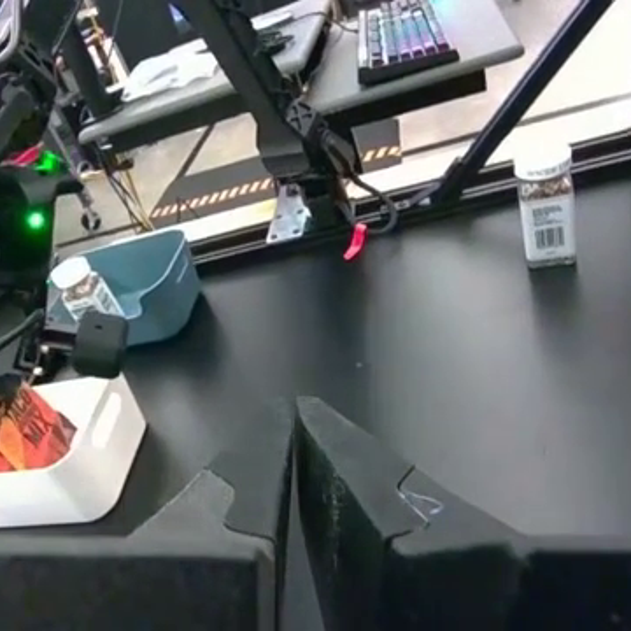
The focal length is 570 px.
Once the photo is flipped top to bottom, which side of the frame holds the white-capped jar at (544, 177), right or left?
Right.
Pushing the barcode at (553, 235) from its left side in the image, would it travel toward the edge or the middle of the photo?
The edge.
